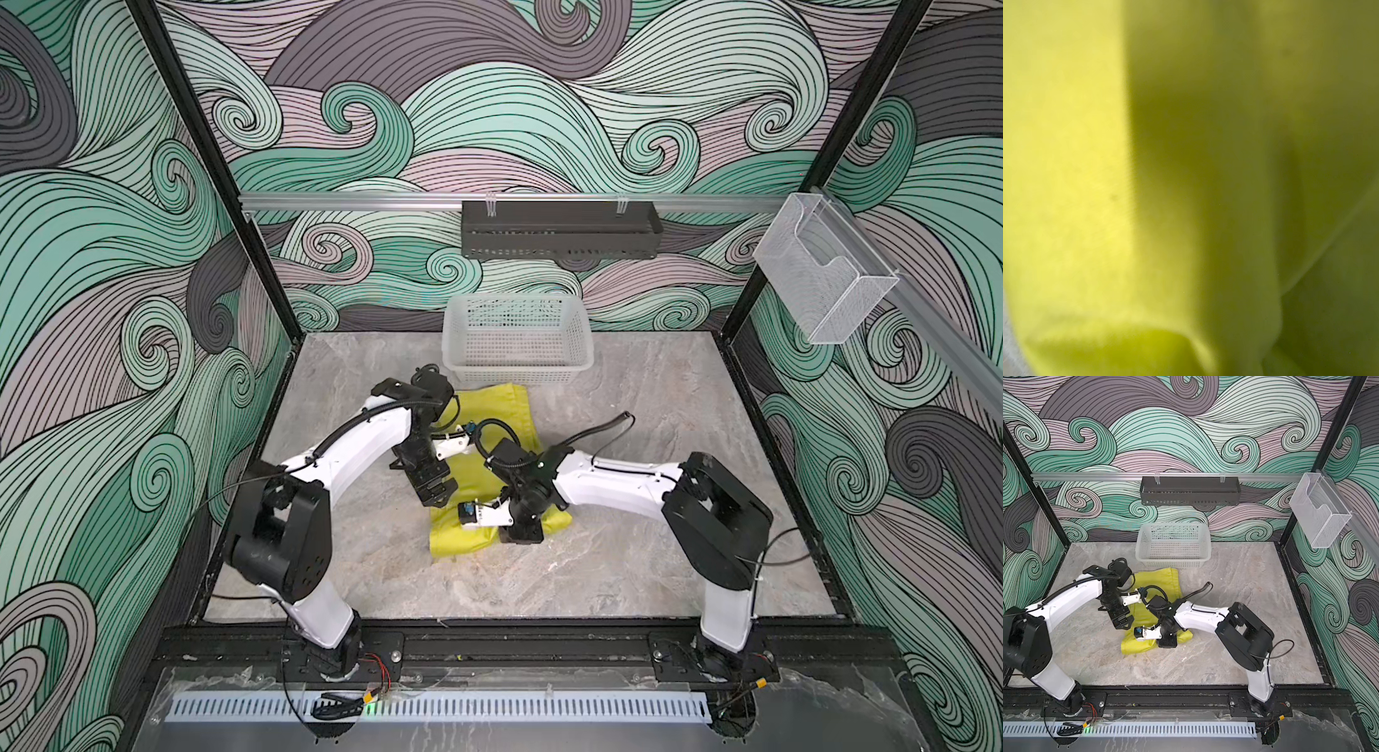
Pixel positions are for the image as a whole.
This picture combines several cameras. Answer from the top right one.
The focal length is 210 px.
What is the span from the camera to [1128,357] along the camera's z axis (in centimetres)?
5.6

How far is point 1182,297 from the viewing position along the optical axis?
0.189 feet

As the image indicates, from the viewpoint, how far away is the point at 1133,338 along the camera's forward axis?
0.06 metres

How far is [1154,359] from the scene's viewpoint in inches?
2.18

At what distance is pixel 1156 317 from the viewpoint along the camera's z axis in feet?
0.19

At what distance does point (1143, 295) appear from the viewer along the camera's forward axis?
57 millimetres

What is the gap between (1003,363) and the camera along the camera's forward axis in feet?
0.35

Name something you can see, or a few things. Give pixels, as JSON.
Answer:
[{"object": "pants", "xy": [1063, 163]}]

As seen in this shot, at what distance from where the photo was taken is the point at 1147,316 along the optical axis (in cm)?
5.7
